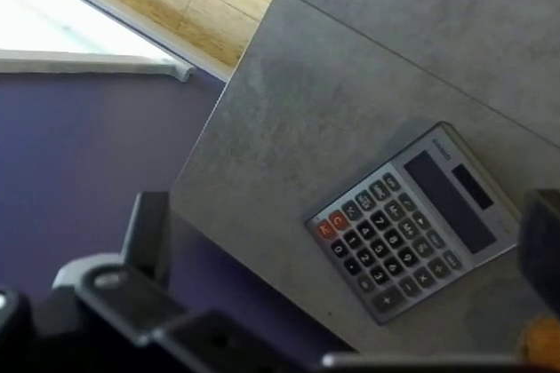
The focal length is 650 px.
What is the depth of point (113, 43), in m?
1.238
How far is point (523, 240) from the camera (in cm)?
16.0
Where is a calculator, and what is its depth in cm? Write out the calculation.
Position in the image: (420, 222)
Edge pixels: (345, 280), (488, 175)
Size in the image = √((488 - 345)² + (280 - 175)²) = 177 px
True size ≈ 14.3 cm
Distance from the camera = focal length × true size / size in the image = 650 × 14.3 / 177 = 52.5 cm
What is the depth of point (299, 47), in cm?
53.6
